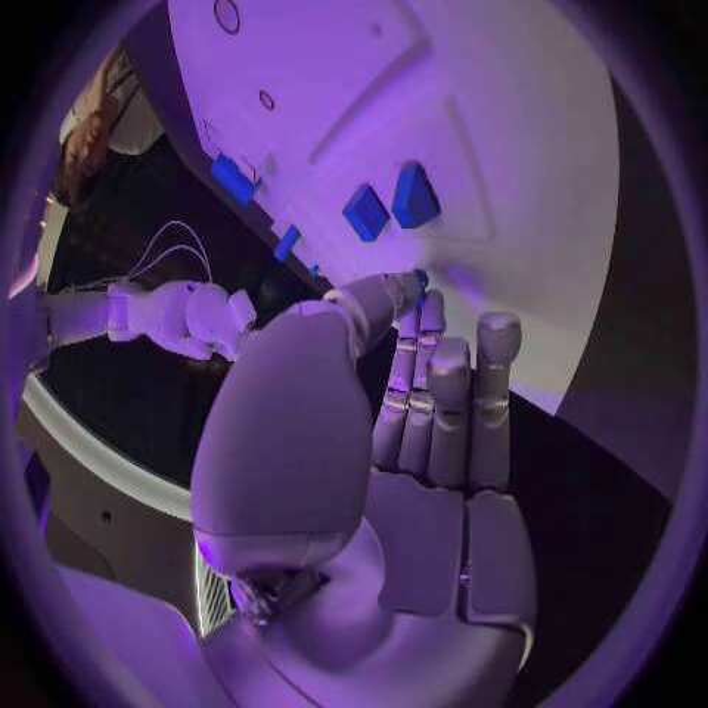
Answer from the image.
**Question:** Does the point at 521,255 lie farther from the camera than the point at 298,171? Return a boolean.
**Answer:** false

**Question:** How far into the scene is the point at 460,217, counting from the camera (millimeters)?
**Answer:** 72 mm

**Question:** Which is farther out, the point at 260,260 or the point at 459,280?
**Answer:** the point at 260,260

